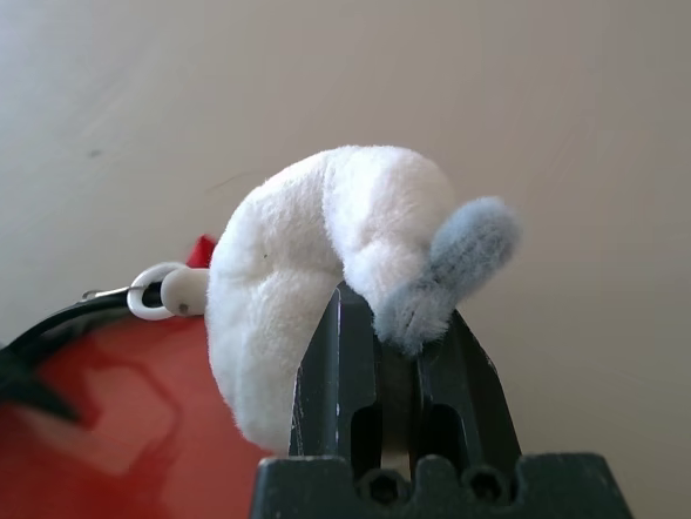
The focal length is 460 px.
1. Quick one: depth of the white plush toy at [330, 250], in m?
0.118 metres
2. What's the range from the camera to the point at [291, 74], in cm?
27.2 centimetres
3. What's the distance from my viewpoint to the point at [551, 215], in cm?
18.6 centimetres
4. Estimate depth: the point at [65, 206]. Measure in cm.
24.5 centimetres
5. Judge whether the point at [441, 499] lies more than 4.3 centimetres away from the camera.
yep
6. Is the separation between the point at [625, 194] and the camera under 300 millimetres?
yep
